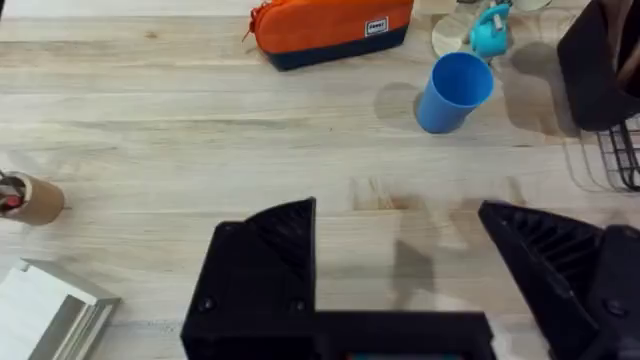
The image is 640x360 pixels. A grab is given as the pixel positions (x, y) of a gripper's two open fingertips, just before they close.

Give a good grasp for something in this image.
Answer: [[415, 96], [476, 118]]

